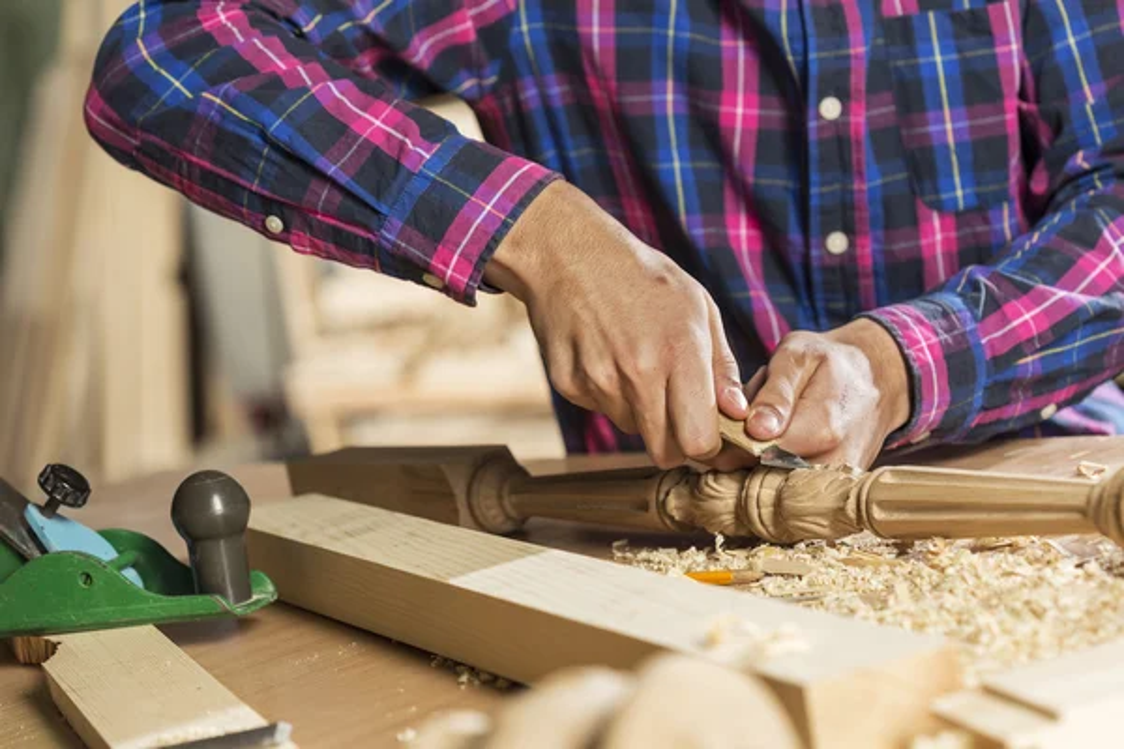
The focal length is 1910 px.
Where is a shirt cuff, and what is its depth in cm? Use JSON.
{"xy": [459, 212], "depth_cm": 116.8}
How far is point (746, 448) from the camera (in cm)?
104.7
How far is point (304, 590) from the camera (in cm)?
104.5
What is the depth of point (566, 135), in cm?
147.0
